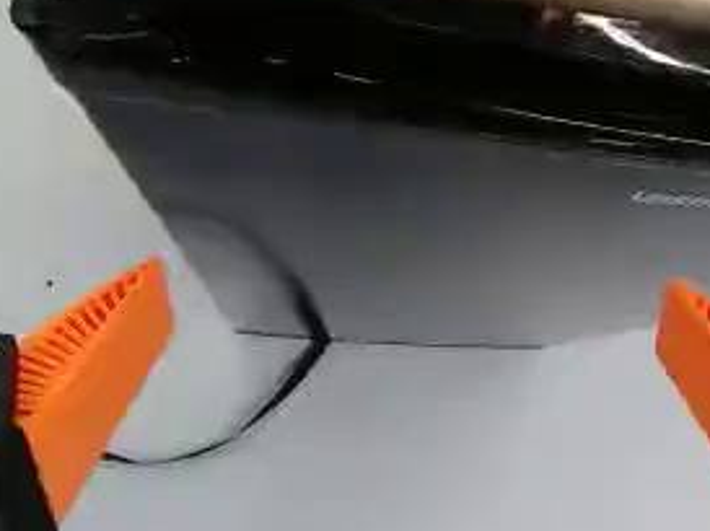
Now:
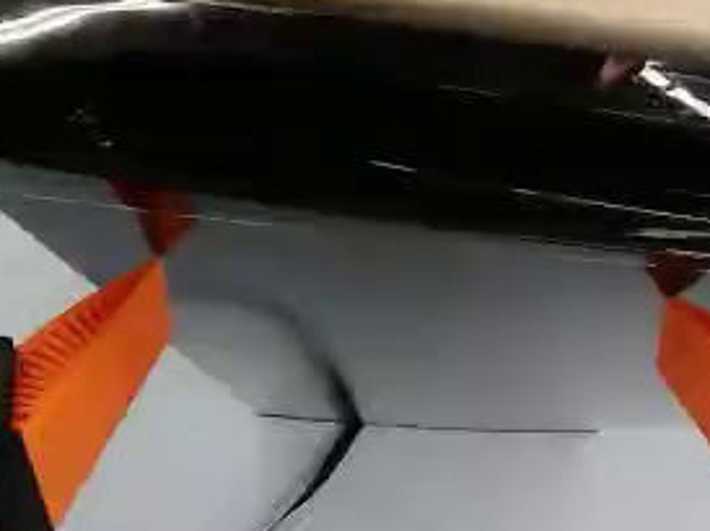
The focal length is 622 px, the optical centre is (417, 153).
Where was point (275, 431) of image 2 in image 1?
[252, 346]
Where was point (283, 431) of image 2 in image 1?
[259, 346]
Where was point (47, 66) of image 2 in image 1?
out of view
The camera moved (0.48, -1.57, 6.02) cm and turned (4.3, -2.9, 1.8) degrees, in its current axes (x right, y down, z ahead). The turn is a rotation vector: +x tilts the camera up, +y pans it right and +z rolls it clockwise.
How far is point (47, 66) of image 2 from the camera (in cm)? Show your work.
Same point in image 1: out of view, so can't triangulate
Depth: about 13.1 cm
